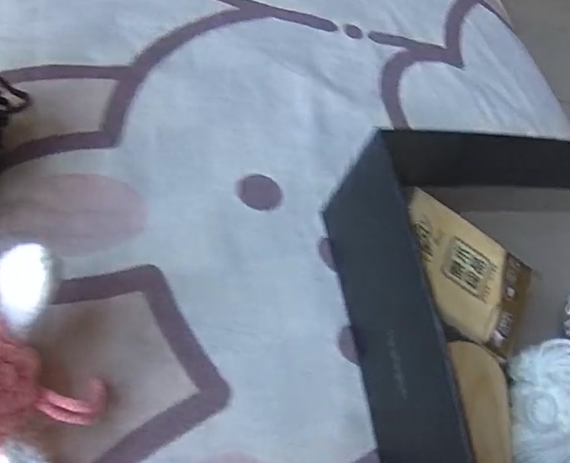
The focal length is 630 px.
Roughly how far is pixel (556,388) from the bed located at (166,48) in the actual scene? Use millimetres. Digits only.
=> 261
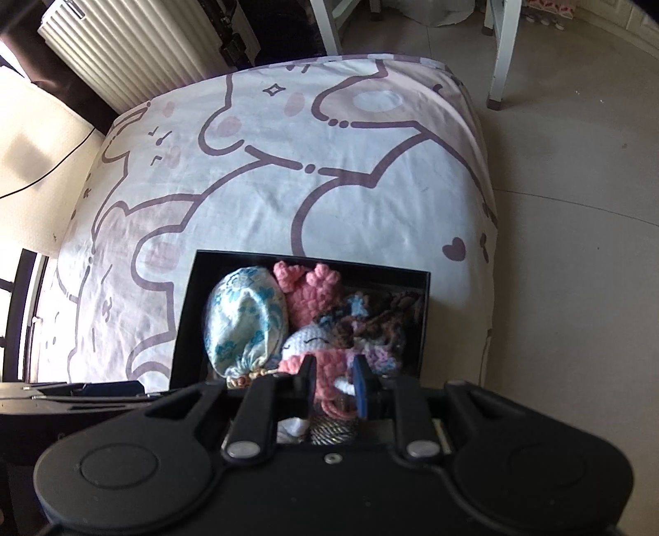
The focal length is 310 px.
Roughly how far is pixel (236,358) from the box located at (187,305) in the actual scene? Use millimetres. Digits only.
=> 64
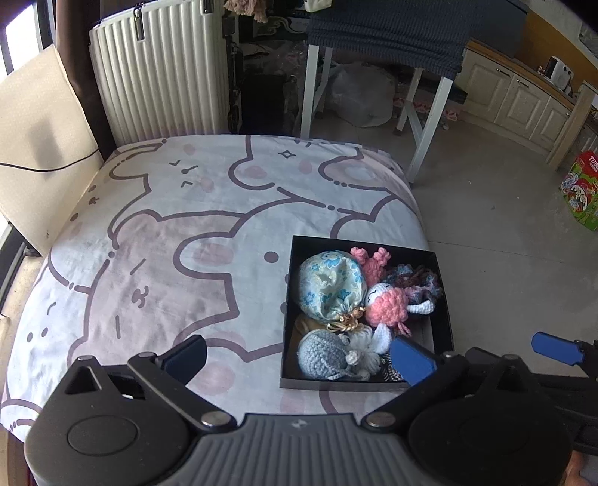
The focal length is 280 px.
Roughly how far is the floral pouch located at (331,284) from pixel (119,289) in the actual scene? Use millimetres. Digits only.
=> 311
